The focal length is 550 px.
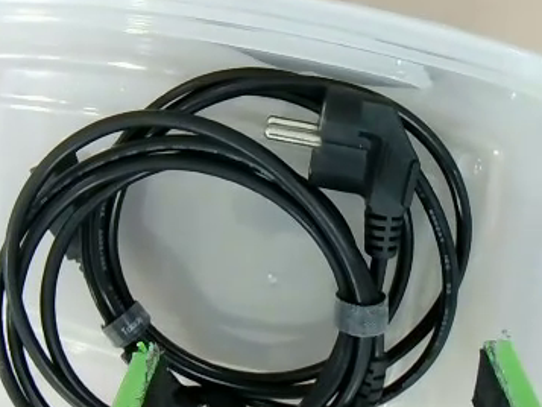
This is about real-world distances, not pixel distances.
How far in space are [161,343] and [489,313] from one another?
15.4cm

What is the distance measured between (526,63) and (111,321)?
0.639 ft

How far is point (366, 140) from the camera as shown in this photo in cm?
18.4

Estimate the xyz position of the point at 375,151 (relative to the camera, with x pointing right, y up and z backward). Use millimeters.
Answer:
(36, 18, -188)

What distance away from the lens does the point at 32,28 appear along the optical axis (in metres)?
0.238

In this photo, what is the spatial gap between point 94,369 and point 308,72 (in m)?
0.187

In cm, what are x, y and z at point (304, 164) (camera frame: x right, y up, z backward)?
(1.4, 1.6, -22.9)

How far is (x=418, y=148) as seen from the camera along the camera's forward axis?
222mm

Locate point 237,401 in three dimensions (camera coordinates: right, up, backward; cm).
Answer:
(-1.6, -8.9, -23.9)

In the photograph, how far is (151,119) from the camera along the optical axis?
0.199 m

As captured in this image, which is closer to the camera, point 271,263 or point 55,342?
point 55,342

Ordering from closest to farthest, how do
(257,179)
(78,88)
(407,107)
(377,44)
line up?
(377,44) < (257,179) < (407,107) < (78,88)

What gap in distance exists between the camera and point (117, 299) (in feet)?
0.770

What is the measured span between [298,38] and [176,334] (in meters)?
0.178

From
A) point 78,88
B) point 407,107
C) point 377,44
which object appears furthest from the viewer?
point 78,88

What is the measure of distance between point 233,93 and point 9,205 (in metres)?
0.137

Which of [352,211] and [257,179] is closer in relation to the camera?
[257,179]

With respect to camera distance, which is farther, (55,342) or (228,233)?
(228,233)

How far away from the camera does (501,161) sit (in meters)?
0.227

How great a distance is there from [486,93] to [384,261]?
0.286 ft

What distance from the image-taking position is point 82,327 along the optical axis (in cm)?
26.9

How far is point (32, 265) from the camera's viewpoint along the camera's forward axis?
0.854ft

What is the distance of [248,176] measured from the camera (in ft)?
0.659
